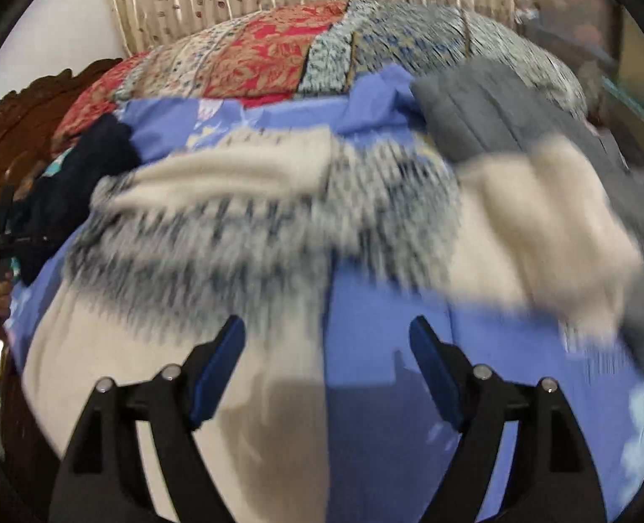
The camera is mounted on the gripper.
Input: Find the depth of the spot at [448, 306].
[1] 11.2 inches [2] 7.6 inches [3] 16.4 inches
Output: 2
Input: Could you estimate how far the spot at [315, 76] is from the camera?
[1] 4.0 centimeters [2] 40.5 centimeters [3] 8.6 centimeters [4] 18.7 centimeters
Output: 2
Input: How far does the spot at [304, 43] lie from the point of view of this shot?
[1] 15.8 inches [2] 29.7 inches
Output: 1
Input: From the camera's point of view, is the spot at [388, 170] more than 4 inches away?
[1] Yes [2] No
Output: 1
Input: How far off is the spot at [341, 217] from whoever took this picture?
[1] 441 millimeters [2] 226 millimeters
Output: 2
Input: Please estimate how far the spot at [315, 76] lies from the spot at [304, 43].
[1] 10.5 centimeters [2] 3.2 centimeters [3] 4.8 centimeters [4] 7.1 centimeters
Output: 1
